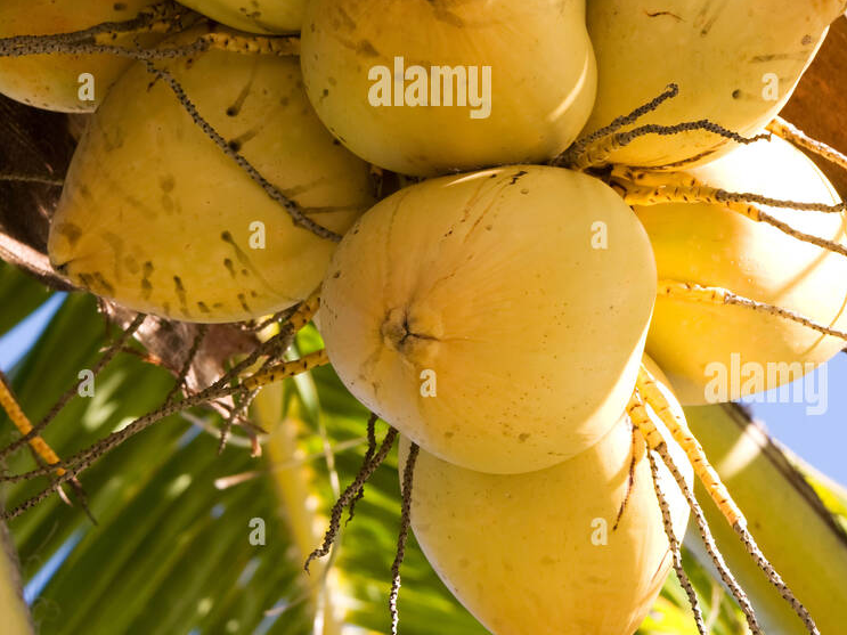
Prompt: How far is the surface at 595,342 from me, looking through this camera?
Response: ~123 cm.

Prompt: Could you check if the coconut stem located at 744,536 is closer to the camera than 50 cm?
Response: No.

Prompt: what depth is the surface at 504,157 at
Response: ~127 cm.

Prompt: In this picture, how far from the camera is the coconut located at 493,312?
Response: ~122 cm.

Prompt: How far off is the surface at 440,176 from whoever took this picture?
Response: ~129 cm.

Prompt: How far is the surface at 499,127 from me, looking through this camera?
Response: ~126 cm.

